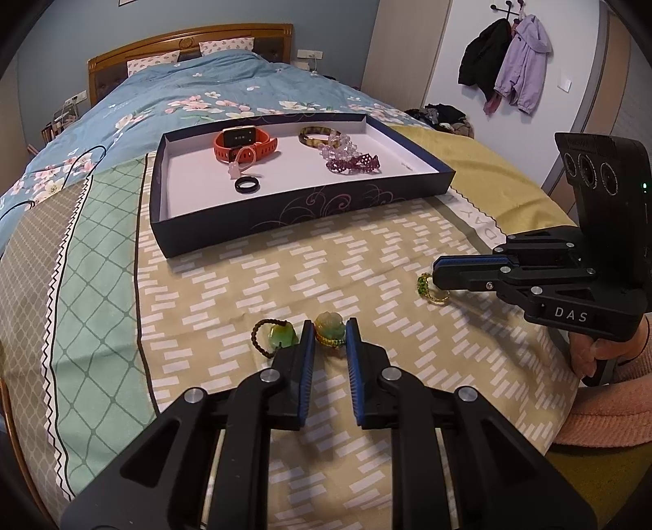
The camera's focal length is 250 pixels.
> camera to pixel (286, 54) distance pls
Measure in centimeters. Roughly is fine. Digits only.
160
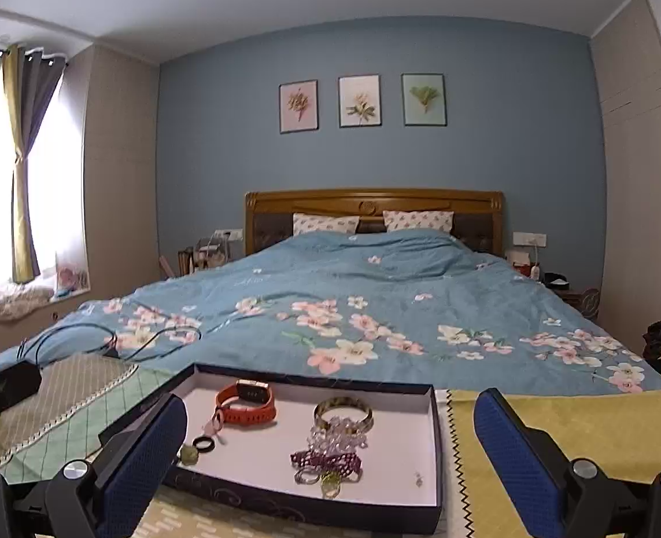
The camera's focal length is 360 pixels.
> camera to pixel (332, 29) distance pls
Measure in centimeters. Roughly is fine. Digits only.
228
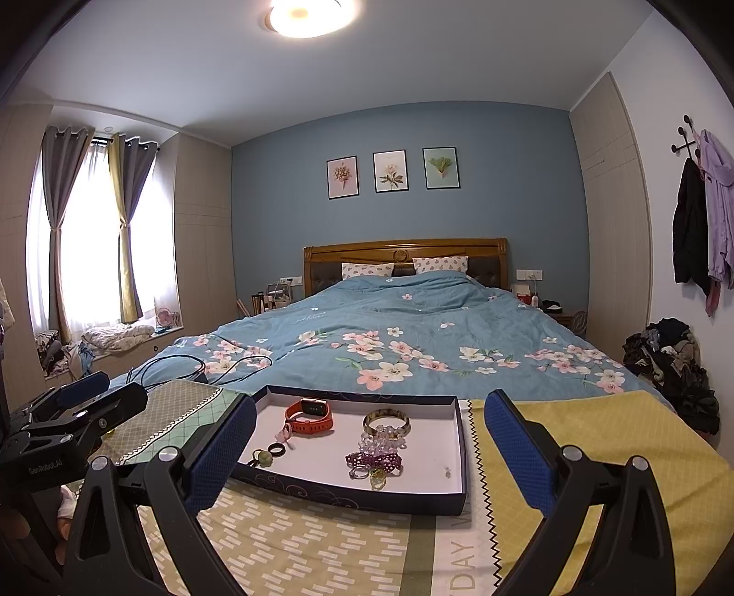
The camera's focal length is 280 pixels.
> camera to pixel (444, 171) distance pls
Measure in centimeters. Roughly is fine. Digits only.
215
